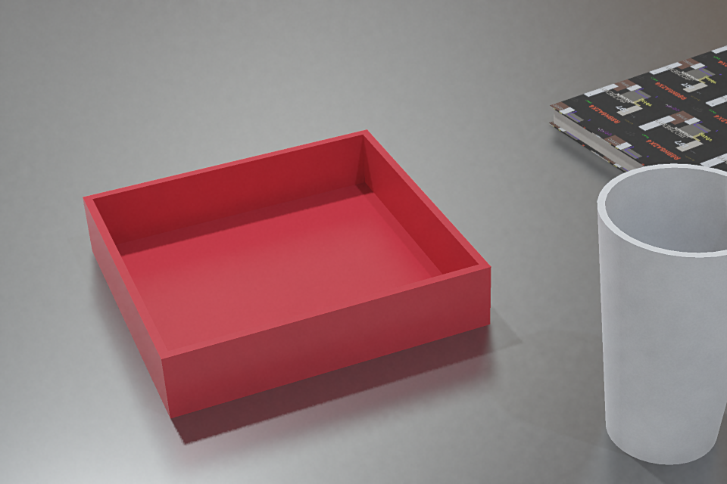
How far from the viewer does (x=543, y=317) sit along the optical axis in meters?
0.645

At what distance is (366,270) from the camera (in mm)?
678

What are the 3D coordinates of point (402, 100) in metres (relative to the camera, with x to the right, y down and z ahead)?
(0.024, -0.088, 0.835)

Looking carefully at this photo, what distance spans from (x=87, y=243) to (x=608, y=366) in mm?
299

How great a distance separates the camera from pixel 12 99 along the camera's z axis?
2.805ft

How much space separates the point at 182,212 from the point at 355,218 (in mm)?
91

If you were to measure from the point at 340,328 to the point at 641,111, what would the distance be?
0.273 m

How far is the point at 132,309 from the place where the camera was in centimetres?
61.9

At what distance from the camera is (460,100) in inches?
32.71

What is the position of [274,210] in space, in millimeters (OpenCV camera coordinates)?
(-48, -17, 728)

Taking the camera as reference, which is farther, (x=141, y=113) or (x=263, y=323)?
(x=141, y=113)

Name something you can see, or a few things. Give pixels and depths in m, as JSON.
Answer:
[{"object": "cup", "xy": [664, 309], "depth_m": 0.507}]

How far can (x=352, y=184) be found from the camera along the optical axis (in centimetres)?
74.6

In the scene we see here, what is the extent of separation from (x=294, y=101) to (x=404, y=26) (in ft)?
0.414

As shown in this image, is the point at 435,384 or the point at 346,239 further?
the point at 346,239

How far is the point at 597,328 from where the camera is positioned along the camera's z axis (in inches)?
25.05

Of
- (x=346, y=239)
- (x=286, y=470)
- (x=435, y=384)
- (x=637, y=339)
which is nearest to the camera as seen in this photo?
(x=637, y=339)

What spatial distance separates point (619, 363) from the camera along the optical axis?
0.540m
